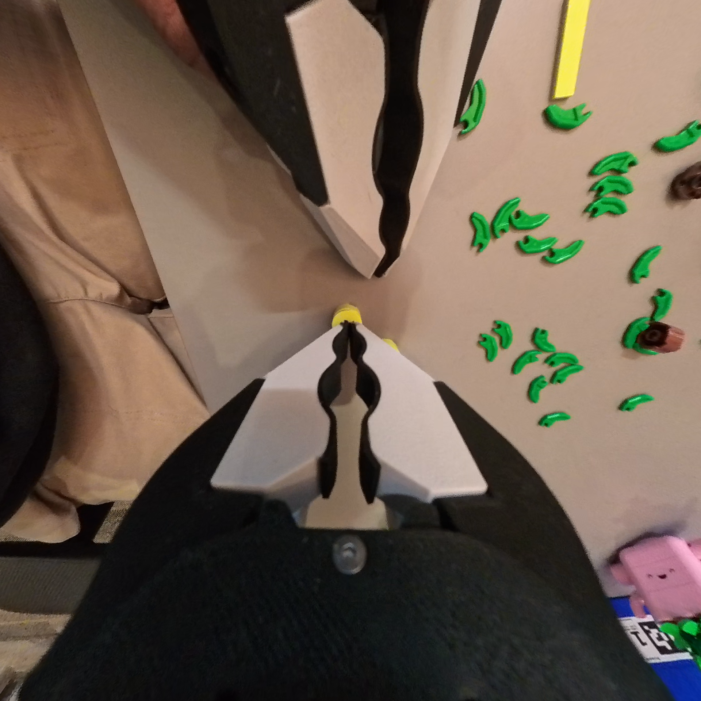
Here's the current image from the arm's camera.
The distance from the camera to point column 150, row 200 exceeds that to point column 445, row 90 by 0.053 m.
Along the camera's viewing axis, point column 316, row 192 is 0.085 m out.
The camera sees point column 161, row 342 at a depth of 0.247 m.
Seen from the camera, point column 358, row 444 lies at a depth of 0.209 m.
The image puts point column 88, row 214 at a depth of 0.206 m.
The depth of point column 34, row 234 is 0.201 m.
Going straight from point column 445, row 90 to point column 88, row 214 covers 0.243 m.
